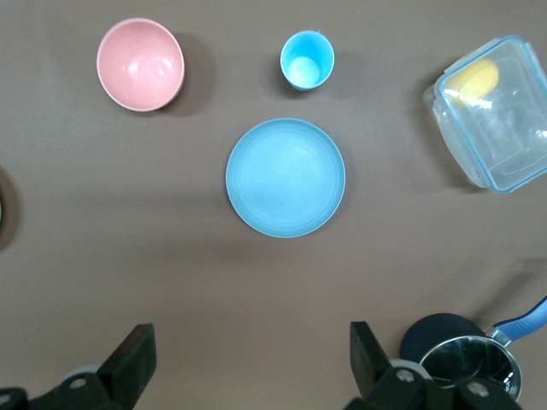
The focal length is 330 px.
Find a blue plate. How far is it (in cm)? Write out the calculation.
Position in the image: (285, 178)
Endpoints: (226, 178), (345, 178)
Apparent size = 345 − 226 = 119 px
Actual size ≈ 20.4 cm
Depth = focal length × actual size / apparent size = 330 × 20.4 / 119 = 56.6 cm
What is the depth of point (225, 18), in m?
0.539
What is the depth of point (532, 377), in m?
0.605
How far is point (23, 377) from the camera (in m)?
0.643
